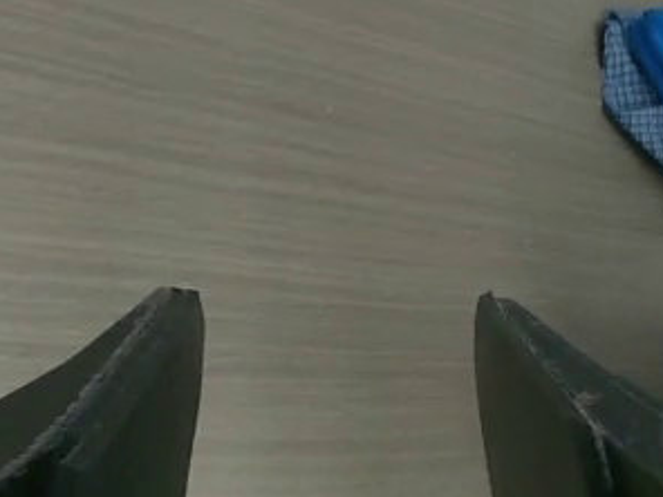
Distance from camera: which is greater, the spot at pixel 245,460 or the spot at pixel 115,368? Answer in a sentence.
Of the two, the spot at pixel 245,460 and the spot at pixel 115,368, the farther is the spot at pixel 245,460.
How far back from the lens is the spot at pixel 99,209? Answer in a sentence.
The z-distance from the camera to the spot at pixel 99,209 is 45.0 cm.
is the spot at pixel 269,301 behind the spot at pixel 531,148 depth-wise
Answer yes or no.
No.
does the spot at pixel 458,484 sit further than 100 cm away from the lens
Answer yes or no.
No.
